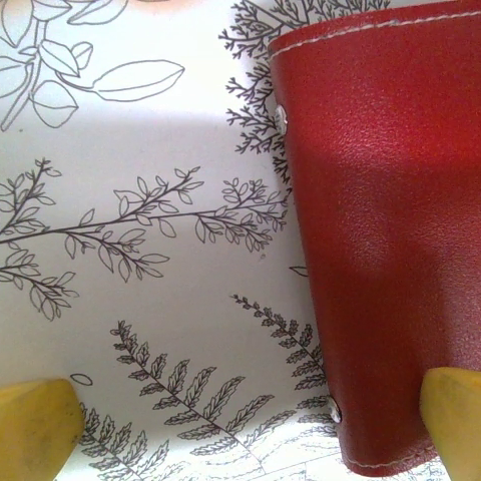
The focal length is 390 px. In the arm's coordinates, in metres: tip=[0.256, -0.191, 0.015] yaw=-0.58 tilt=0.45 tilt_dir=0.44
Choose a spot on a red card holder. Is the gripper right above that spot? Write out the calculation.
Red card holder: at (424, 110)
Spot straight below the gripper: (249, 372)
Error right in the picture ~ 0.034 m
Error up in the picture ~ 0.062 m
Picture right, in the arm's axes = (cos(yaw), sin(yaw)) = (cos(-0.58), sin(-0.58)) = (0.836, -0.548)
Picture up, in the arm's axes = (-sin(yaw), cos(yaw)) = (0.548, 0.836)
Move = error right * picture right + error up * picture up = 0.034 * (0.836, -0.548) + 0.062 * (0.548, 0.836) = (0.062, 0.033) m
New position = tip + move = (0.256, -0.191) + (0.062, 0.033) = (0.318, -0.158) m
Distance to move = sqrt(0.062**2 + 0.033**2) = 0.070 m
Lined up (within 0.02 m)? 0.070 >= 0.02, so no
